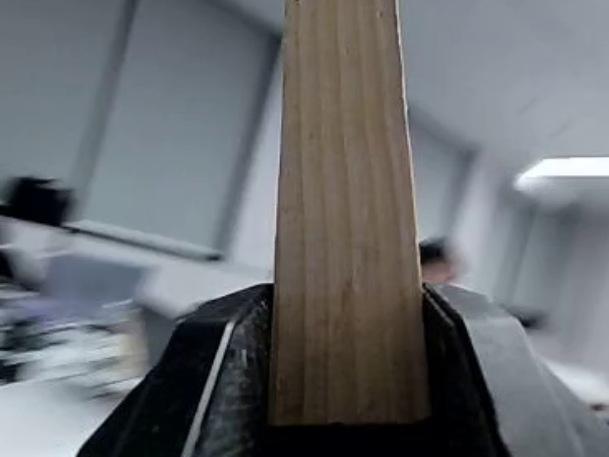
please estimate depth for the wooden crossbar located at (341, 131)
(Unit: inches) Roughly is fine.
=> 4 inches
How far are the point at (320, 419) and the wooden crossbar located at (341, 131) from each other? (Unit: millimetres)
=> 58 millimetres
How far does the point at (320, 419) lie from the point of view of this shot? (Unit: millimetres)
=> 80 millimetres
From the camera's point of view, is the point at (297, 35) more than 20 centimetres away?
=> no
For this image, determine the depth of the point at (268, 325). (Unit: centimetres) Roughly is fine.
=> 9 centimetres
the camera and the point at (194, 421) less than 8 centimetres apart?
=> yes
